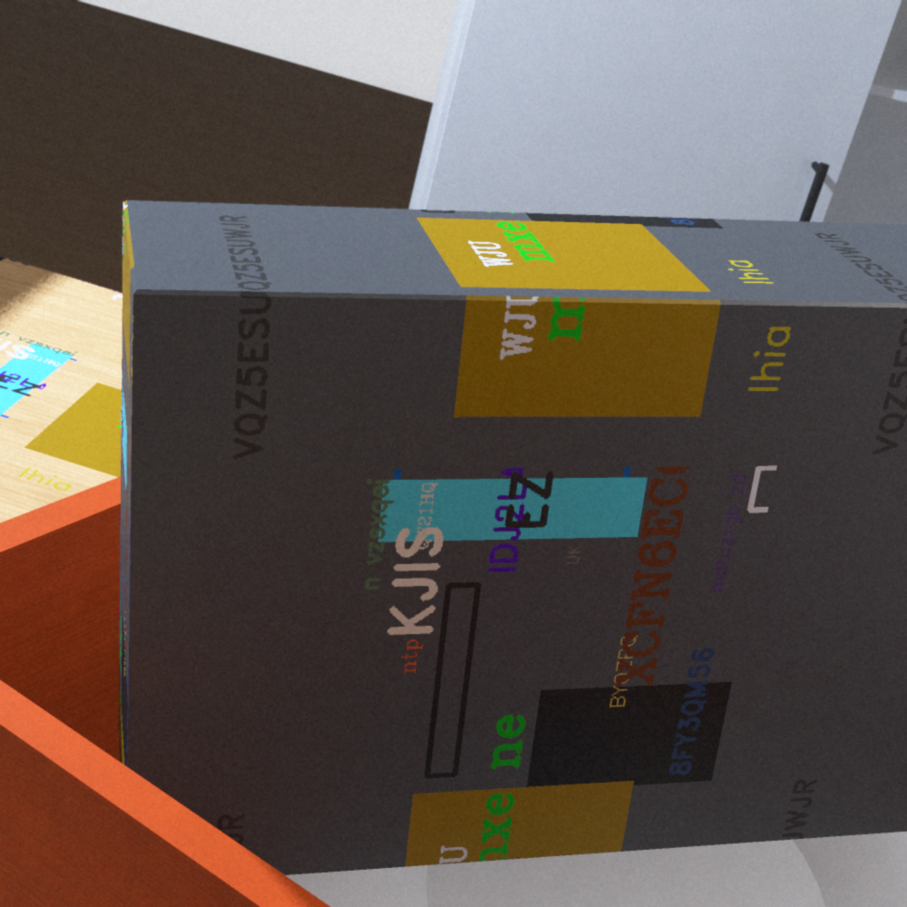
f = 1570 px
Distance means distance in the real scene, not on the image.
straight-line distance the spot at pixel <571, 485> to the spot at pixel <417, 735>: 7.4 cm
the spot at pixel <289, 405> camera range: 33.4 cm
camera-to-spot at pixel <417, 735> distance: 38.0 cm
